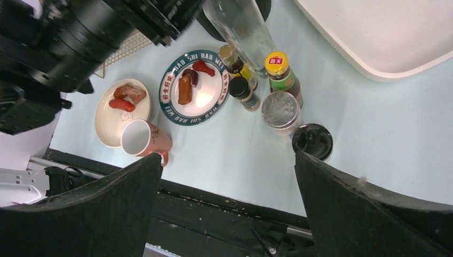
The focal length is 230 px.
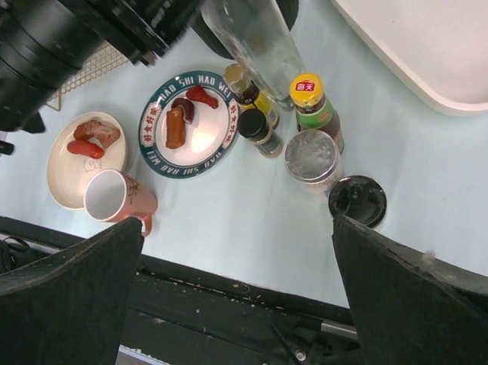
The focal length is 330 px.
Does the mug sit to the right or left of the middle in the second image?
left
